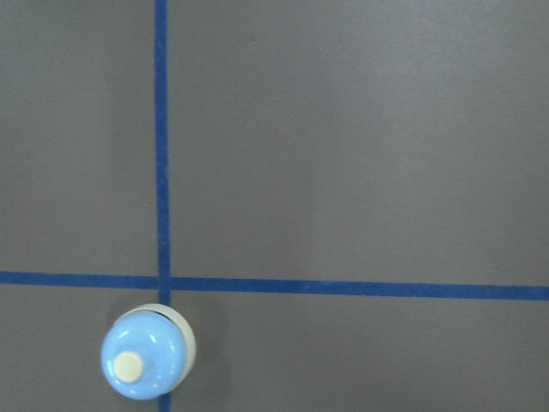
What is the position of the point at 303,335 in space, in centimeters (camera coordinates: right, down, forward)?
(2.1, 9.7, 29.3)

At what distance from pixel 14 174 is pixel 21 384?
0.171 metres

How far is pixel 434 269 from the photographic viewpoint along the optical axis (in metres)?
0.284

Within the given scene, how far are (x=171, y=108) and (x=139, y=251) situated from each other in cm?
11.5

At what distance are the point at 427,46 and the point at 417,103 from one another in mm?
42

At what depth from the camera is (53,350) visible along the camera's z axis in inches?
12.41

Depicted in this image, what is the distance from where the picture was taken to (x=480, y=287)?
0.917ft

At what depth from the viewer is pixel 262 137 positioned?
30.1 cm

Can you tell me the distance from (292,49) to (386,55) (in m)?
0.070

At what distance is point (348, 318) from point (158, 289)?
0.480ft

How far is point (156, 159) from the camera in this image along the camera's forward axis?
0.310 meters

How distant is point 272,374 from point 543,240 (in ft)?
0.709

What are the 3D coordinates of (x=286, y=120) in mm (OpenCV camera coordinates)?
(9, -63, 299)

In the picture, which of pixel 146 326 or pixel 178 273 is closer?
pixel 146 326

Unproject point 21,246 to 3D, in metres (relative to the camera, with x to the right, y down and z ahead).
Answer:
(-0.206, 0.034, 0.321)

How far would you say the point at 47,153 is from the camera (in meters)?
0.320

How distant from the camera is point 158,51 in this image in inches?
12.26

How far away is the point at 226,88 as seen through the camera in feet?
0.999

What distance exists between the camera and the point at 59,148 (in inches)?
12.56

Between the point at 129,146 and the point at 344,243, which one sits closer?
the point at 344,243
